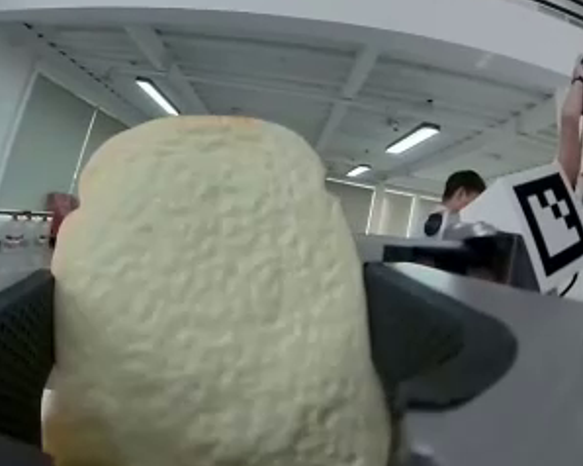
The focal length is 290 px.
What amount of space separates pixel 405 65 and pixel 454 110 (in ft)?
3.44

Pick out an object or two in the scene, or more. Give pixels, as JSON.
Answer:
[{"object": "bread", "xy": [216, 314]}]

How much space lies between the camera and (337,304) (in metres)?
0.12

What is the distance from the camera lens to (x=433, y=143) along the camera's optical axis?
4210mm

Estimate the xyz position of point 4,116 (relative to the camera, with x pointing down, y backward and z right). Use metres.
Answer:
(-1.150, -2.262, -3.375)

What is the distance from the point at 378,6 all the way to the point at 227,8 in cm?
92.4

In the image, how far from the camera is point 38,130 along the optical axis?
9.641 ft

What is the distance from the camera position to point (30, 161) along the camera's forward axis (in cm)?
299.7

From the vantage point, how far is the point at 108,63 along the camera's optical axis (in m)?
2.87

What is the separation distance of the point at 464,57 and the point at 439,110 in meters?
1.43

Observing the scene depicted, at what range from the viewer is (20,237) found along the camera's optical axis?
303.2 cm

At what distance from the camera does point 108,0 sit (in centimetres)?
133.8

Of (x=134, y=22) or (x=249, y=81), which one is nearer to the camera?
(x=134, y=22)

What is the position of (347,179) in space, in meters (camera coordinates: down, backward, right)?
(-1.230, -7.218, 1.350)

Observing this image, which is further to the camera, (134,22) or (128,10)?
(134,22)

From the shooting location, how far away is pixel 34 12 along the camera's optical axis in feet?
4.40

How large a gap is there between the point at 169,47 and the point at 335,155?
4.02 metres

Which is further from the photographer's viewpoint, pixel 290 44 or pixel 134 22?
pixel 290 44
